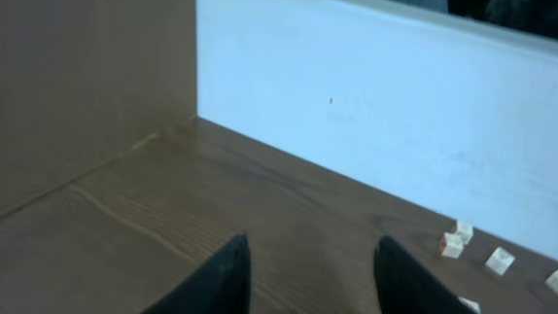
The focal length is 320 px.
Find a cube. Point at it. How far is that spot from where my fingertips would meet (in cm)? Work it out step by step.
Where the fingertips would meet: pixel (311, 251), depth ~ 9.5 cm
Cube: pixel (500, 261), depth ~ 55.1 cm
Forward = object depth - fingertip depth = 55.1 - 9.5 = 45.6 cm
Right of the fingertips ~ 32.8 cm
Down from the fingertips ~ 18.0 cm
Distance = sqrt(forward**2 + right**2 + down**2) = sqrt(45.6**2 + 32.8**2 + 18.0**2) = 59.0 cm
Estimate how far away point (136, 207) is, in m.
0.543
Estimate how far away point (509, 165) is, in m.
0.568
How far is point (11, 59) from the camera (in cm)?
44.0
